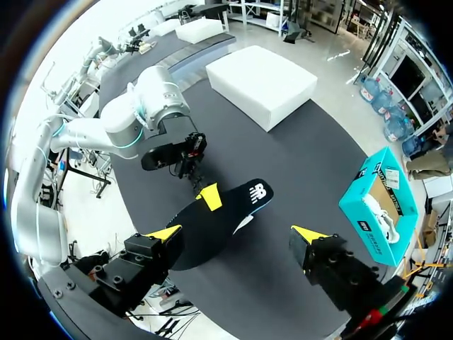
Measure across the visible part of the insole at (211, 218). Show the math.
True span ≈ 8.1 cm
Endpoints: (194, 201), (230, 237)
Span in the image = √((230 − 194)² + (237 − 201)²) = 51 px
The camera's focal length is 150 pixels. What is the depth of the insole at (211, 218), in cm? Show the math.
Depth = focal length × true span / span in the image = 150 × 8.1 / 51 = 23.8 cm
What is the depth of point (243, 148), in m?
0.55
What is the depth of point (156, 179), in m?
0.55
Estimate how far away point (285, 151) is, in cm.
53.1
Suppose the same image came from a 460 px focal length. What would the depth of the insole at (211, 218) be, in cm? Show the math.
Depth = focal length × true span / span in the image = 460 × 8.1 / 51 = 73.1 cm
